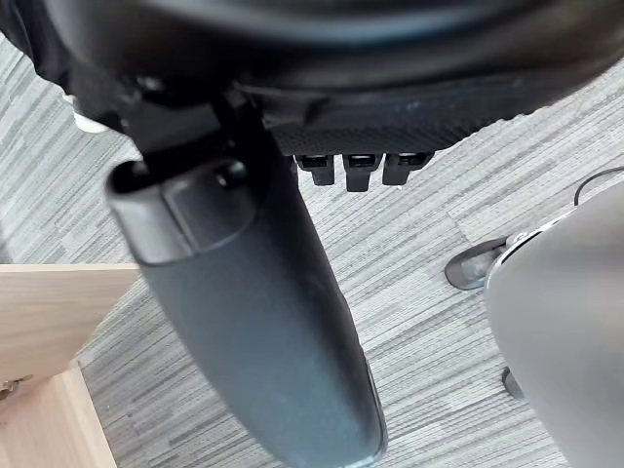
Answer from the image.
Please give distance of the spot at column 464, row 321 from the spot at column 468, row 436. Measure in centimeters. 20.9 cm.
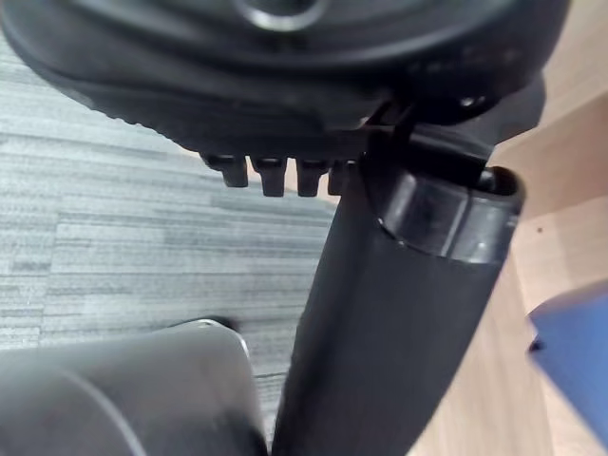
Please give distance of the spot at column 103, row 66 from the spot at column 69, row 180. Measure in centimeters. 60.9 cm.
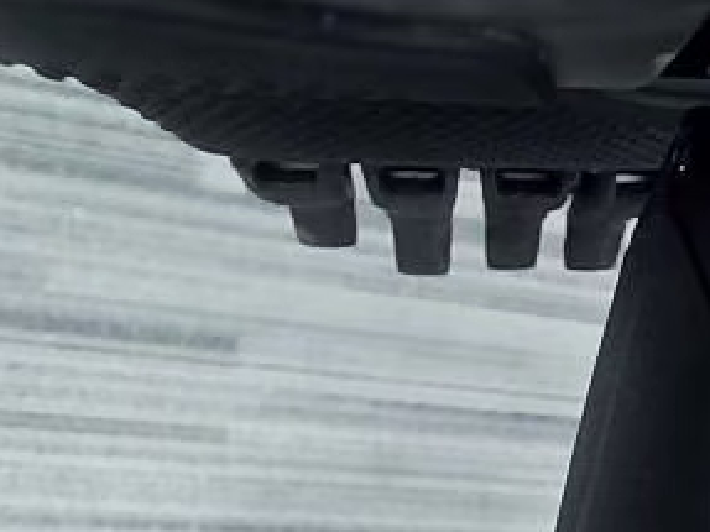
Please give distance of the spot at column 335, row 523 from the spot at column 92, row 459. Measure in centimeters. 17.8 cm.
